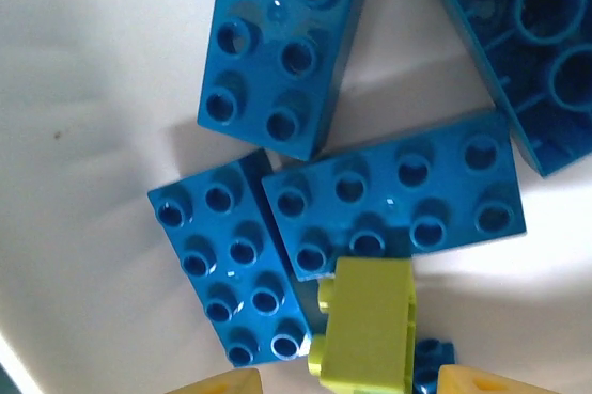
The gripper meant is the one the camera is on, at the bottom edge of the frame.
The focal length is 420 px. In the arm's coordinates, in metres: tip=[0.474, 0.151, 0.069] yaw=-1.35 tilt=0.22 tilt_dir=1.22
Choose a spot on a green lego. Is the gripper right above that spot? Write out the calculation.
Green lego: at (367, 329)
Where the gripper would land: (354, 368)
Error right in the picture ≈ 0.002 m
Error up in the picture ≈ 0.007 m
Picture right, in the arm's axes = (cos(yaw), sin(yaw)) = (cos(-1.35), sin(-1.35)) = (0.219, -0.976)
Picture up, in the arm's axes = (-sin(yaw), cos(yaw)) = (0.976, 0.219)
Move = error right × picture right + error up × picture up = 0.002 × (0.219, -0.976) + 0.007 × (0.976, 0.219) = (0.007, 0.000) m
New position = tip + move = (0.474, 0.151) + (0.007, 0.000) = (0.481, 0.151) m
Length of the move = √(0.007² + 0.000²) = 0.007 m
Lined up (within 0.02 m)? 0.007 < 0.02, so yes
